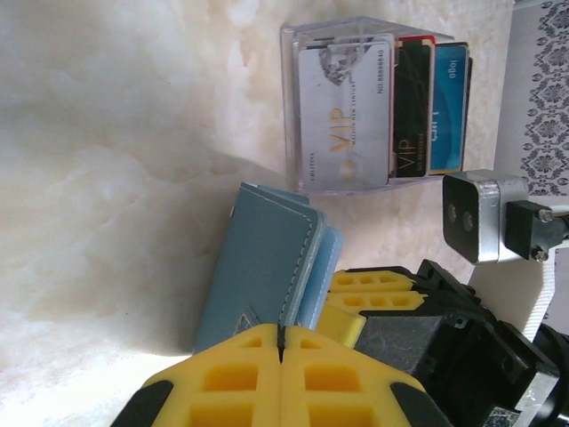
Estimate depth: point (246,291). Measure in cm.
=> Around 14.0cm.
Estimate depth: point (305,126). Measure in cm.
=> Around 22.3cm.
Estimate depth: point (439,69). Measure in cm.
=> Around 24.4cm.
Estimate depth: point (311,322). Measure in cm.
=> Around 10.4cm.
Estimate depth: point (63,20). Measure in cm.
=> Around 13.2cm.
Estimate depth: point (177,52). Measure in cm.
=> Around 16.7cm.
what depth is point (200,144) at
Measure in cm.
=> Estimated at 18.3cm.
How much is the distance from point (305,126) to point (177,52) (cm)?
=> I'd say 8.9cm.
